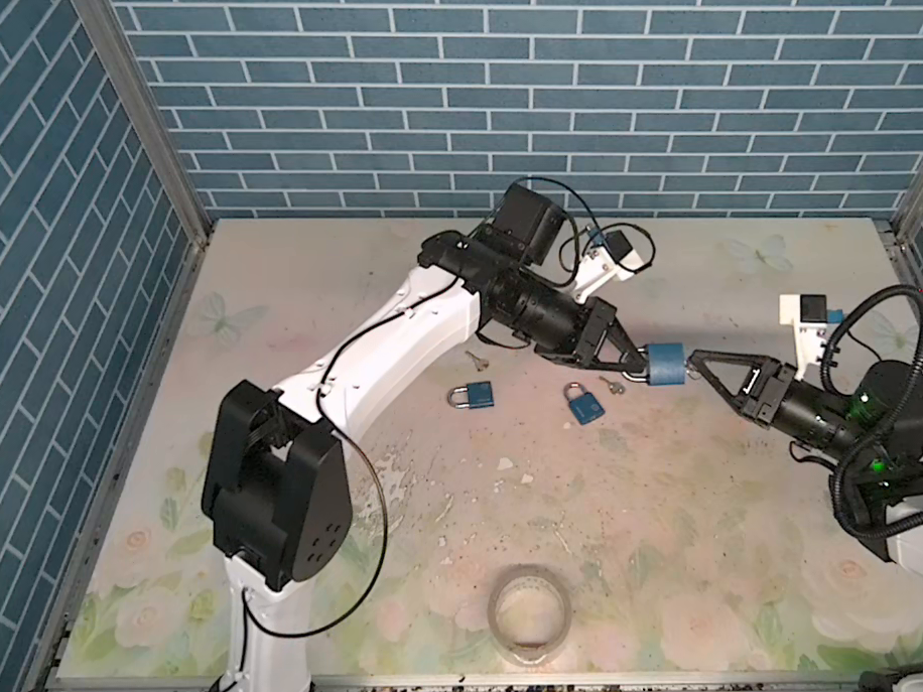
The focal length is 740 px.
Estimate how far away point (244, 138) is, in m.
1.142
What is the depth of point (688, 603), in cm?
85.5
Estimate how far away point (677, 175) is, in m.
1.194
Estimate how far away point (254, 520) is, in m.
0.519
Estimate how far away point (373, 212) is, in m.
1.262
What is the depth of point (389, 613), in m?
0.846
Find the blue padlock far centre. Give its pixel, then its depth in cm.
(586, 408), 100.1 cm
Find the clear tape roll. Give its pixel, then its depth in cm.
(530, 608), 84.8 cm
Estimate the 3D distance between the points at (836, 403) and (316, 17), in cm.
79.4
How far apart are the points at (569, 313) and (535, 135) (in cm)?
48.1
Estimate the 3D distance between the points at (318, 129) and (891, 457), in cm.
88.4
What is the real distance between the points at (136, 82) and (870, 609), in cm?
116.3
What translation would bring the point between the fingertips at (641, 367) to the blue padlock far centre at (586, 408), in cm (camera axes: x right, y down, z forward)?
-4.0, 7.8, 21.6
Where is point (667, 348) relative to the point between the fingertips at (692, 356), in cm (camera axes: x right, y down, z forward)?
-2.8, -0.9, -0.4
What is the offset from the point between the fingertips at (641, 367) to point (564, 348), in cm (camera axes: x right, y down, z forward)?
-8.4, -2.5, -5.7
